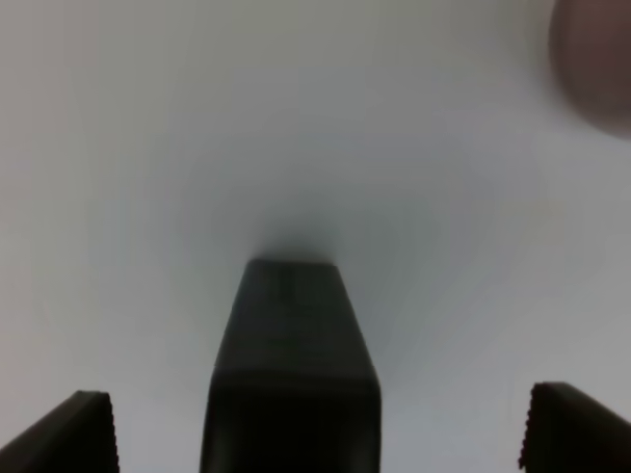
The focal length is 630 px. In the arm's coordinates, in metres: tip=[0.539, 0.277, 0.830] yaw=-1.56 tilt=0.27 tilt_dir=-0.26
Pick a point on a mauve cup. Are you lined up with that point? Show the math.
Mauve cup: pixel (590, 30)
Going straight down, the gripper lands at: (321, 406)
Error right in the image ≈ 0.071 m
Error up in the image ≈ 0.079 m
Image right, in the arm's axes = (cos(yaw), sin(yaw)) = (cos(-1.56), sin(-1.56)) = (0.011, -1.000)
Image up, in the arm's axes = (-sin(yaw), cos(yaw)) = (1.000, 0.011)
Move = error right × image right + error up × image up = 0.071 × (0.011, -1.000) + 0.079 × (1.000, 0.011) = (0.080, -0.070) m
New position = tip + move = (0.539, 0.277) + (0.080, -0.070) = (0.619, 0.207) m
Distance to move = √(0.080² + (-0.070)²) = 0.106 m
Lined up (within 0.02 m)? 0.106 ≥ 0.02, so no
